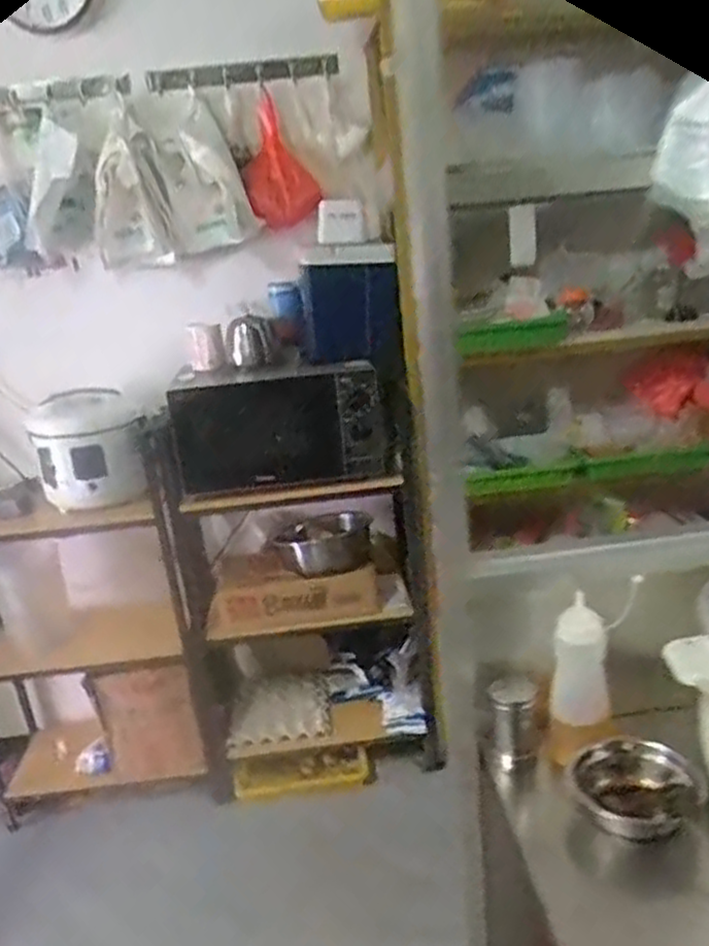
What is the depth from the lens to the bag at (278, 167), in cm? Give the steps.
Edges: (261, 88), (321, 200)
Actual span across the line of sight ≈ 27.9 cm
Span in the image = √((321 - 261)² + (200 - 88)²) = 127 px
Focal length ≈ 780 px
Distance = focal length × actual span / span in the image = 780 × 27.9 / 127 = 171.4 cm
